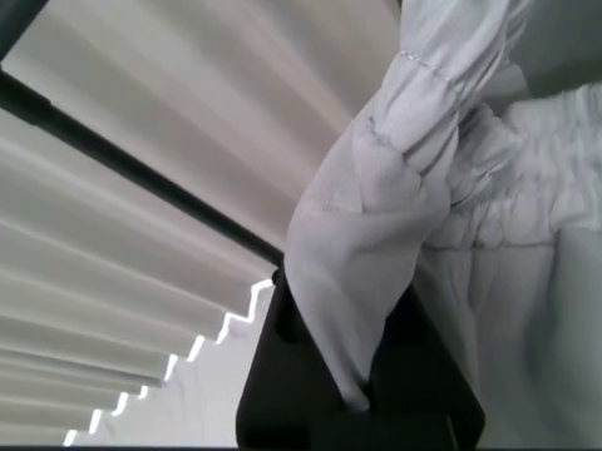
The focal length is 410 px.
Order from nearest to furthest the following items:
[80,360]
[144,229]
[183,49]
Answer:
1. [183,49]
2. [144,229]
3. [80,360]

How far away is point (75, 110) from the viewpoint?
870 mm

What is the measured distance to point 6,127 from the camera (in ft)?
2.807

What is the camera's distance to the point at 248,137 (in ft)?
3.480

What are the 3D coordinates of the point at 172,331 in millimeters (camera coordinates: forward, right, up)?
(1515, -480, -398)

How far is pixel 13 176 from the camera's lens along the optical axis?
94.2 cm

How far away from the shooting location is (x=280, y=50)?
0.921m

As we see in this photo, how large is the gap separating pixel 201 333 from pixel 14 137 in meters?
0.969

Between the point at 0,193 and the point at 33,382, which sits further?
the point at 33,382

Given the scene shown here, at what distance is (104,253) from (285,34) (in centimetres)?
78.8

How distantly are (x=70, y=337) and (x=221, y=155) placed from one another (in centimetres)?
85.3

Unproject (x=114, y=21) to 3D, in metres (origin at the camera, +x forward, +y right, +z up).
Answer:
(0.787, -0.363, 0.398)

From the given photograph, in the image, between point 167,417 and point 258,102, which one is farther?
point 167,417

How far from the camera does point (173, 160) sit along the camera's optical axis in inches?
40.60

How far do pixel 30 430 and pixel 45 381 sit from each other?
0.422 meters

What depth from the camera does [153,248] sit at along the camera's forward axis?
1.235 m

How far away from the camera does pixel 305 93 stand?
3.336ft

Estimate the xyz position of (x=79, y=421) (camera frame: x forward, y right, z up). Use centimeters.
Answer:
(177.0, -97.9, -87.0)

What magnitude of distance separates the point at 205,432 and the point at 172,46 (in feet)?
4.122

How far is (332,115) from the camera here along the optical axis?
1089 millimetres

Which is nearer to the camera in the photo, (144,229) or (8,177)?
(8,177)

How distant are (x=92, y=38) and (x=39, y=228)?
0.538 m

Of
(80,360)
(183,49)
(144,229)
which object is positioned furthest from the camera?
(80,360)
